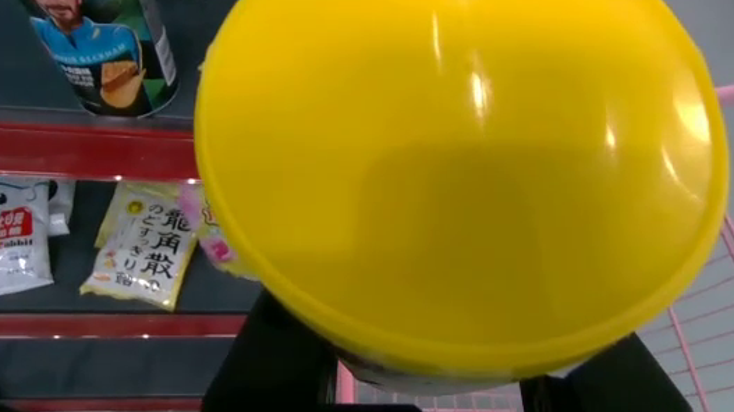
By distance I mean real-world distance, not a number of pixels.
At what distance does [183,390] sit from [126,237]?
454 mm

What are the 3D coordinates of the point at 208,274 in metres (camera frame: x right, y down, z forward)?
(-0.237, 0.104, 0.704)

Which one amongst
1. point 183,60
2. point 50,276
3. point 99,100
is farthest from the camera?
point 50,276

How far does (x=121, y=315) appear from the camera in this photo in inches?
26.31

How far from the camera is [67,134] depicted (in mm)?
316

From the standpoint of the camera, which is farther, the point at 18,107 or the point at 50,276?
the point at 50,276

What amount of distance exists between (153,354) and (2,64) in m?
0.82

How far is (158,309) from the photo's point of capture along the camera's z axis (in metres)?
0.67

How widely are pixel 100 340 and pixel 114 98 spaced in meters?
0.91

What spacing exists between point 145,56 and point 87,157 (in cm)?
9.4

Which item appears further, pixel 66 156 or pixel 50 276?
pixel 50 276

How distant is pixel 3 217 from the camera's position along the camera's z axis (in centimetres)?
67.5

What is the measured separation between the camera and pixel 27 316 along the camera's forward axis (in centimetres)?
65.9

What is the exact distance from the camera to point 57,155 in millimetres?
324

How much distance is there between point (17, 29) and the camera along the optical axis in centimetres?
35.5

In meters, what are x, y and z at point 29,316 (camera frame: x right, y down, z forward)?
(-0.466, 0.154, 0.659)

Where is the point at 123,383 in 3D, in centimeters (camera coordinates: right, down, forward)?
(-50.6, 37.0, 98.3)

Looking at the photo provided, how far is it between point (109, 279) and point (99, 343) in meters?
0.45

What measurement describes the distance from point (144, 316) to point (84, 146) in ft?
1.39

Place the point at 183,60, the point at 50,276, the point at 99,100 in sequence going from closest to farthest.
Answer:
the point at 99,100 → the point at 183,60 → the point at 50,276

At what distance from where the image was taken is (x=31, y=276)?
0.67 m

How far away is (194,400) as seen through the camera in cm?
99.4
